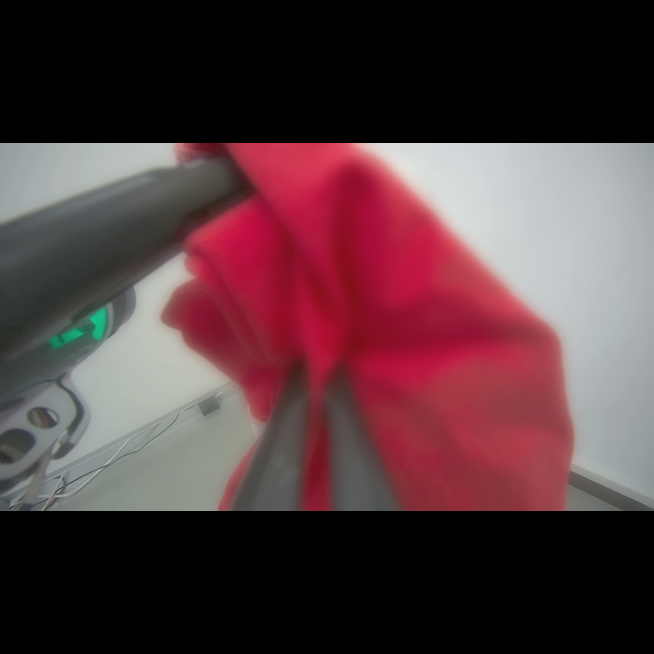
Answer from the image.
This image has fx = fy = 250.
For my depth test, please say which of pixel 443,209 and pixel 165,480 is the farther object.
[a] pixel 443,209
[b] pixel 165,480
[b] pixel 165,480
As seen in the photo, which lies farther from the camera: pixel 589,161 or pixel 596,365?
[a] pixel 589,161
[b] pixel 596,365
[b] pixel 596,365
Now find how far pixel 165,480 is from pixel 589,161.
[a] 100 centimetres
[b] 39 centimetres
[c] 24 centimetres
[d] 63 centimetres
[a] 100 centimetres
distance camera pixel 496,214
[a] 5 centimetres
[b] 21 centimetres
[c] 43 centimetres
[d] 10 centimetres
[c] 43 centimetres
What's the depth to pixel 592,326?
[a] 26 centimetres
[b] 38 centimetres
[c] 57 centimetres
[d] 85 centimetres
[b] 38 centimetres
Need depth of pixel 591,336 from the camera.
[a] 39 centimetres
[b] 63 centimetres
[a] 39 centimetres
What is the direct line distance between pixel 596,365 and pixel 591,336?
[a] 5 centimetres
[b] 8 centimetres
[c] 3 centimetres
[a] 5 centimetres
